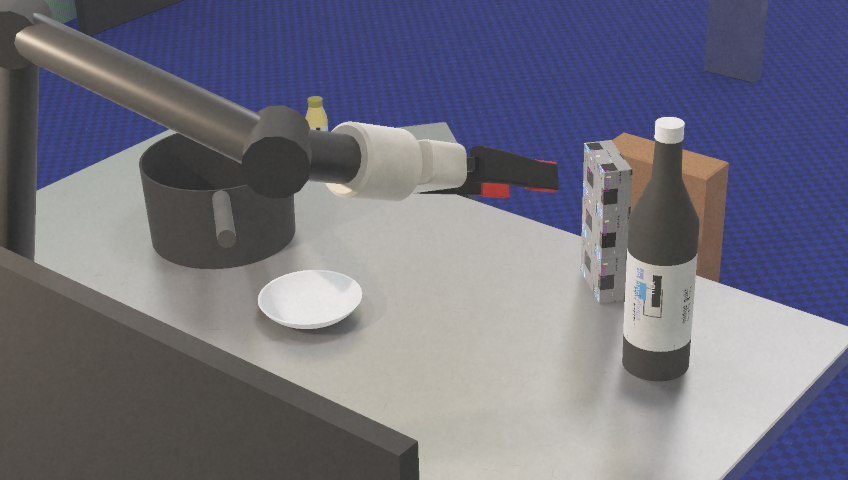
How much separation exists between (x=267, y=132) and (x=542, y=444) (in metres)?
0.590

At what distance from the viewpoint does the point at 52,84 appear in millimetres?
4490

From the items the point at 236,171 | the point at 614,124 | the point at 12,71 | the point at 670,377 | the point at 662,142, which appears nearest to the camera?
the point at 12,71

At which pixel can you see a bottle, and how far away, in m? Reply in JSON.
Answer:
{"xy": [661, 266], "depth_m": 1.539}

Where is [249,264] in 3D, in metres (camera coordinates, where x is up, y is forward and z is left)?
(-0.032, 1.867, 0.227)

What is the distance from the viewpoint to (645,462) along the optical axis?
1485 mm

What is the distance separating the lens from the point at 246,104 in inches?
169.73

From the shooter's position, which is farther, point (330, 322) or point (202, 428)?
point (330, 322)

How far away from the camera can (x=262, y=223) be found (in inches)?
72.88

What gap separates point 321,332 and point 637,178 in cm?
147.8

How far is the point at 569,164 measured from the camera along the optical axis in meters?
3.895

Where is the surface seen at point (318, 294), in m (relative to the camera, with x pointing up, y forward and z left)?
(-0.068, 1.786, 0.131)

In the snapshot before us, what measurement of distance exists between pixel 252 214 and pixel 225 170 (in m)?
0.188

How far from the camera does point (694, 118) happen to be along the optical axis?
13.557ft

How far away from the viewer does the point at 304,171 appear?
1075mm

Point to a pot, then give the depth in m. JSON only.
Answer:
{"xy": [195, 210], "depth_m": 1.816}

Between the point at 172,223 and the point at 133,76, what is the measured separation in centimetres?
71.6

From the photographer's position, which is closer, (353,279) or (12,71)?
(12,71)

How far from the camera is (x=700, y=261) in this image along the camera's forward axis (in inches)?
119.74
